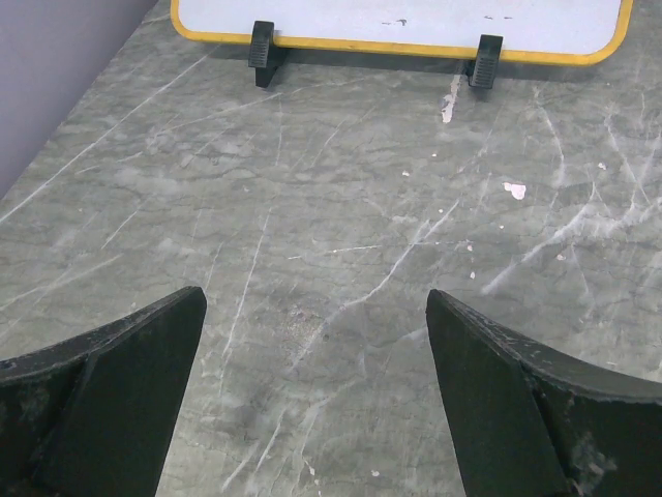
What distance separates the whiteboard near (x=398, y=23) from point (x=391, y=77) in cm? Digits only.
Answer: 3.7
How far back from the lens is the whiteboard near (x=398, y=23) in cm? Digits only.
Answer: 26.1
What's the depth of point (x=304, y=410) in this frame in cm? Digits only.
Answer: 18.4
